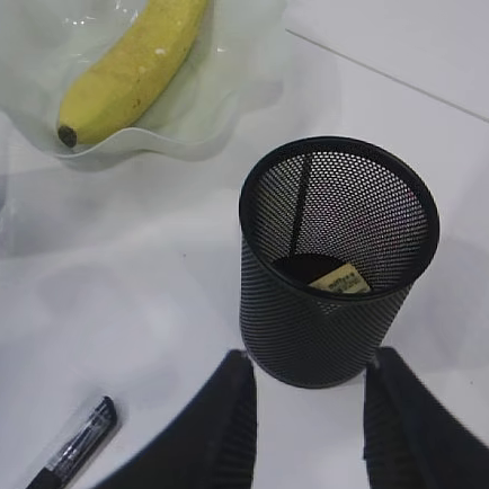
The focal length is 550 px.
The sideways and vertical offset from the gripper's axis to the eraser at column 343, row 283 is 22mm right and 71mm down.
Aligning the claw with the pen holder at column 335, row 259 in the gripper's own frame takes 18mm right and 66mm down.
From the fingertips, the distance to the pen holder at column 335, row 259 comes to 203mm.
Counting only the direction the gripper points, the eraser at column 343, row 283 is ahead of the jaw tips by 170mm.
